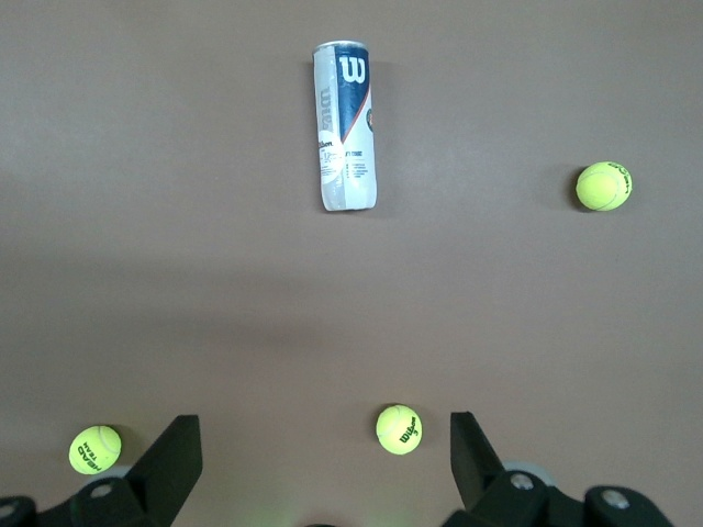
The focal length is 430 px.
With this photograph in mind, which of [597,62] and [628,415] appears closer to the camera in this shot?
[597,62]

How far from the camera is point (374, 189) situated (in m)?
0.571

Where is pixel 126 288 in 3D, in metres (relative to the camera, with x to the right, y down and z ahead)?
(-0.345, 0.035, 0.642)

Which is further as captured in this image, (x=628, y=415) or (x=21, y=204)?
(x=628, y=415)

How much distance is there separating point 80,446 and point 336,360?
396 millimetres

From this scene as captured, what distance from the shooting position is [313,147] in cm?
61.4

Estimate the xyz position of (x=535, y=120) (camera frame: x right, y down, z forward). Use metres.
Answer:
(0.260, -0.208, 0.606)

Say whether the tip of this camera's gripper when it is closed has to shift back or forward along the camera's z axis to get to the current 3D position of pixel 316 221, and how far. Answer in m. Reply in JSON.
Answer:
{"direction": "forward", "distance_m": 0.465}

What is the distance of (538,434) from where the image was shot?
2.207ft

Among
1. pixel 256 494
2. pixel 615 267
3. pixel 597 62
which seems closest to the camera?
pixel 597 62

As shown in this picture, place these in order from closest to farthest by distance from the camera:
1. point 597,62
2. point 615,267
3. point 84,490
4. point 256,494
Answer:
point 84,490 → point 597,62 → point 615,267 → point 256,494

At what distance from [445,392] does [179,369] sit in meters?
0.417

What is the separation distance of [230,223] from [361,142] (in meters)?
0.231

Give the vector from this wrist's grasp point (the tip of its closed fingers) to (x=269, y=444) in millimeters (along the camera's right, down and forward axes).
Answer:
(-124, 227, 513)

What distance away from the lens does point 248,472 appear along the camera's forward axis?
685 millimetres

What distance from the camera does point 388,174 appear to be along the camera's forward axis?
2.032 feet

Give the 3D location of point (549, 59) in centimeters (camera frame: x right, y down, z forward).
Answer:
(27.6, -29.0, 59.4)

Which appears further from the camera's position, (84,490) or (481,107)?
(481,107)

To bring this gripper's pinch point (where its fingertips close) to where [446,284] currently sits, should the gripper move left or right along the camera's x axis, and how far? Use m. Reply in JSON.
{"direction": "right", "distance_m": 0.150}

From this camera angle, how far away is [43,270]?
0.639m

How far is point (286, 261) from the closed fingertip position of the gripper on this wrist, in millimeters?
486

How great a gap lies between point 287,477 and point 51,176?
58.6 centimetres

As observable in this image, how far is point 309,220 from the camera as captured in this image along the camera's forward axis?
0.629 m

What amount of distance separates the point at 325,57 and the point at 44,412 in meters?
0.690

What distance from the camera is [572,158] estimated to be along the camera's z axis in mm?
613

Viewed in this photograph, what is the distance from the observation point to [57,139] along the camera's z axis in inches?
24.07

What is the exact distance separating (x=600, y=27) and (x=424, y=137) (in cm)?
28.4
